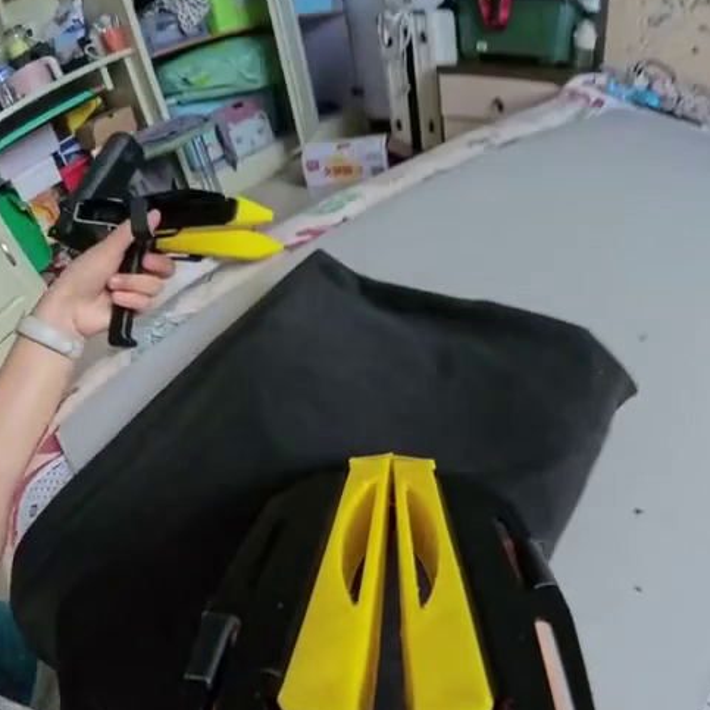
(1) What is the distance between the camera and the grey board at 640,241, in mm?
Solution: About 406 millimeters
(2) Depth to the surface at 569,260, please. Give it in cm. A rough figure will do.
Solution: About 38 centimeters
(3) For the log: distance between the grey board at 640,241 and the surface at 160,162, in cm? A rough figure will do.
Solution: About 195 centimeters
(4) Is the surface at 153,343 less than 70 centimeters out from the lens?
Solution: Yep
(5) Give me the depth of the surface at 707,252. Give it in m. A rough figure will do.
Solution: About 0.39 meters
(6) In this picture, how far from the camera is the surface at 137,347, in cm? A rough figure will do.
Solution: About 40 centimeters
